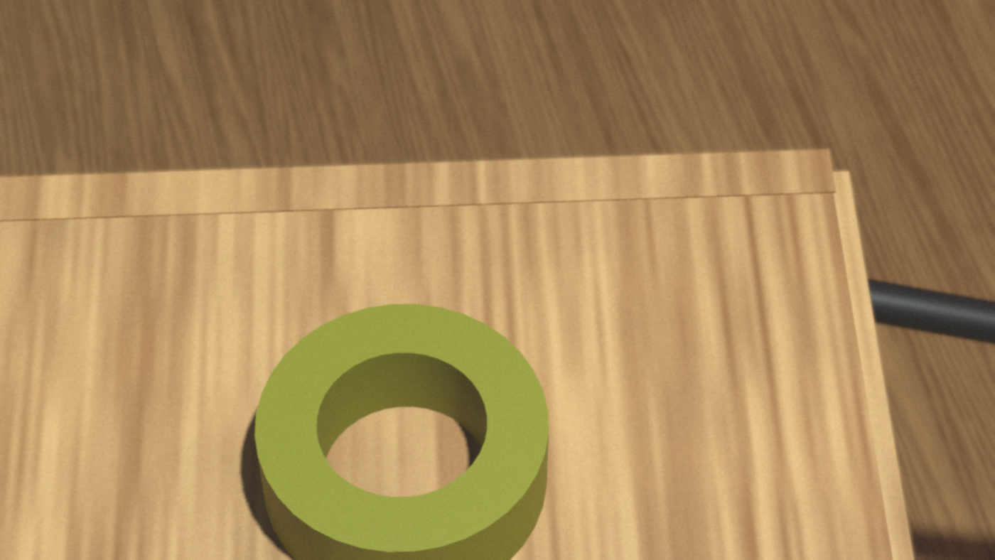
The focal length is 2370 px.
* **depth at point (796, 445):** 18.2 inches
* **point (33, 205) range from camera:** 19.5 inches
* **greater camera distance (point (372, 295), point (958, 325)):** point (958, 325)
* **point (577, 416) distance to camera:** 18.3 inches
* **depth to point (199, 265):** 19.2 inches
